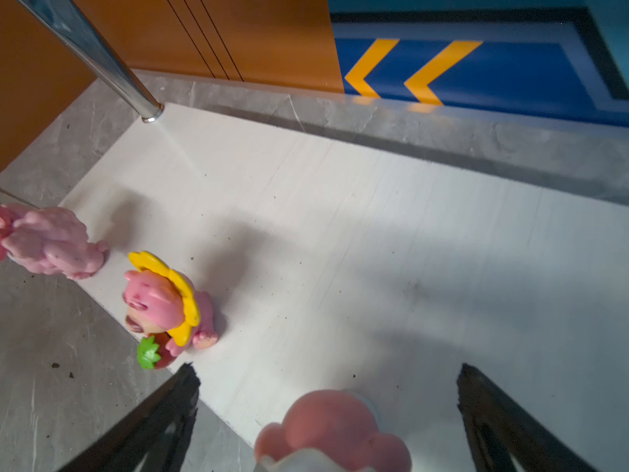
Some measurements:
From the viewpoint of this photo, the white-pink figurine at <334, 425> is 9.5 cm away.
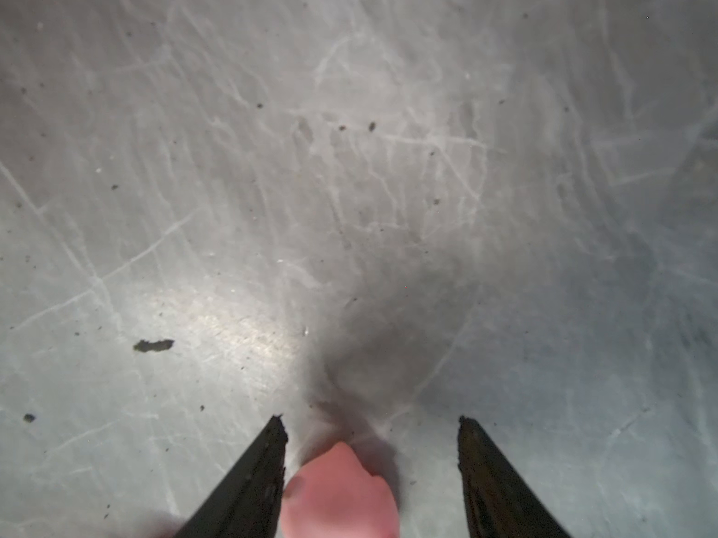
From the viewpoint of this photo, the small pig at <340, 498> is 10.4 cm away.
